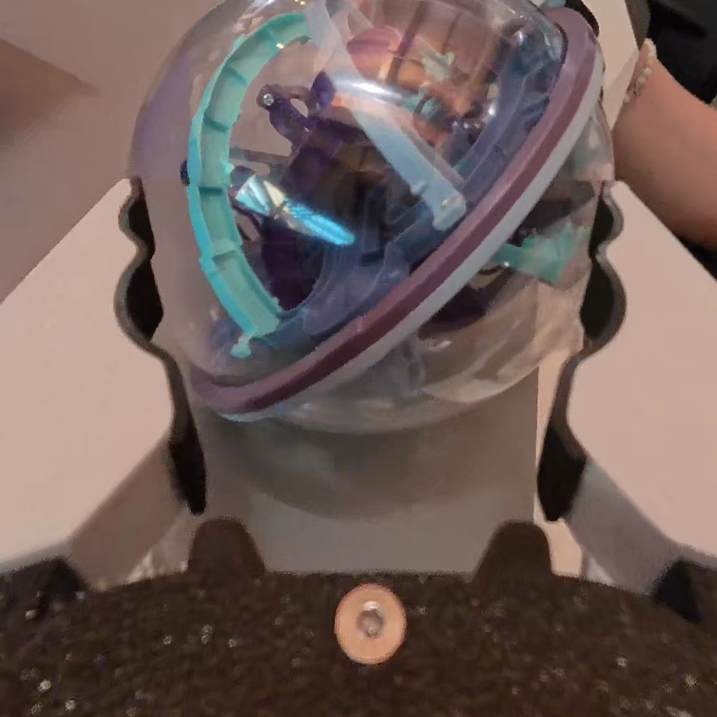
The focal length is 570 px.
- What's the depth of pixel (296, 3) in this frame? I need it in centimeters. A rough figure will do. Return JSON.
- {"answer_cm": 13}
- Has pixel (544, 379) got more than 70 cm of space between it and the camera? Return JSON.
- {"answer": false}
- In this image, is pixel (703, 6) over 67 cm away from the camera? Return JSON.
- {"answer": true}
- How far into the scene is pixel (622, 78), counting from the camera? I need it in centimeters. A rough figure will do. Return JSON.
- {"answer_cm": 20}
